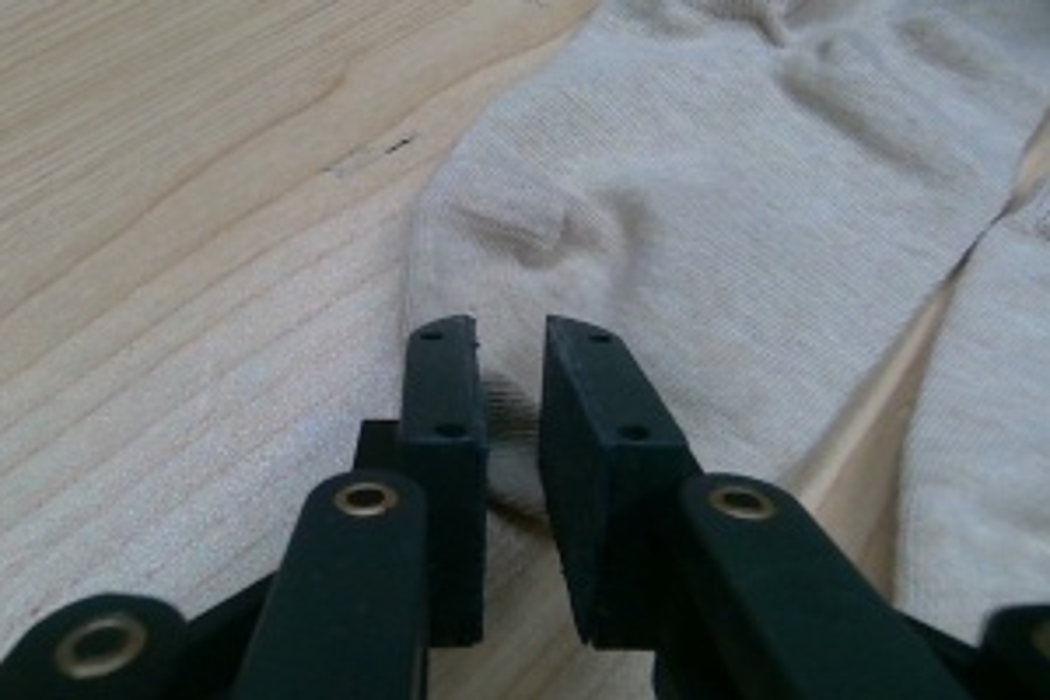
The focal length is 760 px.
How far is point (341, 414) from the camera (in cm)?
11.5
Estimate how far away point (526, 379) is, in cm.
10.0
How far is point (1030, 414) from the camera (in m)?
0.10
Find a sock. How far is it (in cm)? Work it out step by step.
Position in the image: (726, 190)
Edges: (556, 61), (900, 331)
Span in pixels = sqrt((900 - 556)^2 + (331 - 61)^2) = 437 px
Real span ≈ 7.6 cm
Depth = focal length * real span / span in pixels = 760 * 7.6 / 437 = 13.2 cm
